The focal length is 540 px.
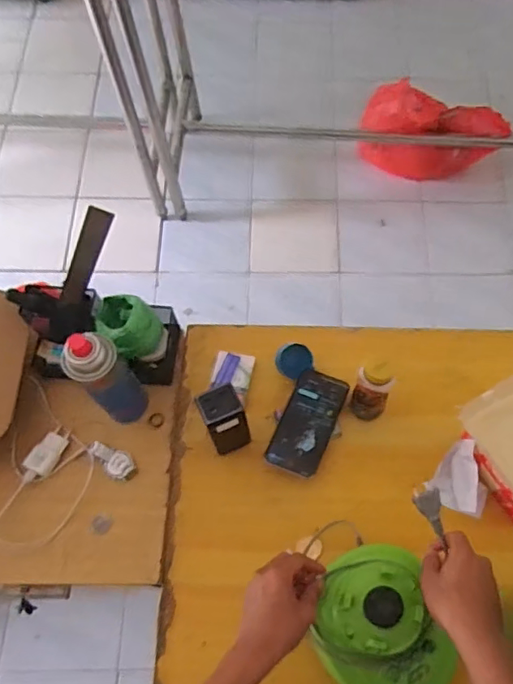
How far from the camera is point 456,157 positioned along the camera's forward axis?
1813 millimetres

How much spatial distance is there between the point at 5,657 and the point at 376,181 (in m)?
1.760

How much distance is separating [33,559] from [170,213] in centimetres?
134.9

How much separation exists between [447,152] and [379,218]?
301mm

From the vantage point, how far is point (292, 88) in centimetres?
226.9

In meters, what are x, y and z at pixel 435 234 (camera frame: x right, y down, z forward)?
(0.601, -0.351, 1.823)

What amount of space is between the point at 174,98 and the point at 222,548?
1691mm

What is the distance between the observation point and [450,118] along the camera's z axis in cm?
175.2

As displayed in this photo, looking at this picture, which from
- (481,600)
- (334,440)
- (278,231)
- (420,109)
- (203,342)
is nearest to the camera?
(481,600)

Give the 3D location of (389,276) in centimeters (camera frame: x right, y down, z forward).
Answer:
(41.5, -19.6, 168.7)

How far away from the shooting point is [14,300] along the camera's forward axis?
31.37 inches

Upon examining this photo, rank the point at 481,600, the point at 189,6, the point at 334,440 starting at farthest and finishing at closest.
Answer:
the point at 189,6 > the point at 334,440 > the point at 481,600

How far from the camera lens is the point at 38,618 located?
50.24 inches

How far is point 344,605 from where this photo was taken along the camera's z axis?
0.566 metres

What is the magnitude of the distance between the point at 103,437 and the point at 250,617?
0.385m

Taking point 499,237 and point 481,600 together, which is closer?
point 481,600

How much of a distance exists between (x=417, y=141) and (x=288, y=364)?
1.256 m

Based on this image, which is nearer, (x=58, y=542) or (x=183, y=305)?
(x=58, y=542)

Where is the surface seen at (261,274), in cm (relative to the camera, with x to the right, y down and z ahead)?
(2.4, -20.6, 179.9)

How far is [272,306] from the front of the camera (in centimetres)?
170.4

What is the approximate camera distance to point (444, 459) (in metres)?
0.735

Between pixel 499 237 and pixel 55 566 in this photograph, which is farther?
pixel 499 237

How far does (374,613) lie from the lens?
0.556 meters
